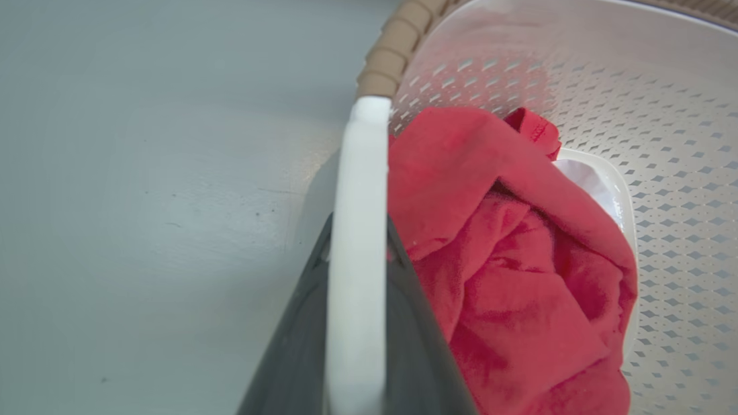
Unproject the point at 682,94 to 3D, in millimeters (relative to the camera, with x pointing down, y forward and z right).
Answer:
(-70, 200, 193)

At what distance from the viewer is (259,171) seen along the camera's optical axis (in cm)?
25.2

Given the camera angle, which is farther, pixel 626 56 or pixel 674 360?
pixel 674 360

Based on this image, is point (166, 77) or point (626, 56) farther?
point (166, 77)

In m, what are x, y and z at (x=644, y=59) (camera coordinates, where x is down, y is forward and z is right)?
(-0.080, 0.177, 0.149)

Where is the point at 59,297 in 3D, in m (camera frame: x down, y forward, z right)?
(0.063, 0.211, -0.216)

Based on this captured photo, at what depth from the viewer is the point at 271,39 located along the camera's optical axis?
0.844 feet

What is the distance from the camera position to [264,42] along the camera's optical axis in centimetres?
25.6

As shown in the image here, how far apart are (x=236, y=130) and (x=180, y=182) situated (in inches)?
2.27

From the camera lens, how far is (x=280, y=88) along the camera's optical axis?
0.258 meters

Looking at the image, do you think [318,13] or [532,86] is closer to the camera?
[532,86]

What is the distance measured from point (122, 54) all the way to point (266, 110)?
0.370 ft

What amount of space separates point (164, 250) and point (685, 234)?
39.7 centimetres

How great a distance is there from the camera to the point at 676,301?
0.257 meters

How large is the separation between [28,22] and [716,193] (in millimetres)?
514

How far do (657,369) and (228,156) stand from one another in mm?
371

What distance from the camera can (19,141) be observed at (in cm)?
21.0

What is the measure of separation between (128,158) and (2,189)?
0.087 metres

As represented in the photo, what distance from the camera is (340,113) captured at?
266mm

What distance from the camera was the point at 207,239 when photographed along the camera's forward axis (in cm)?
23.9

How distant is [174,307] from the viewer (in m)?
0.229
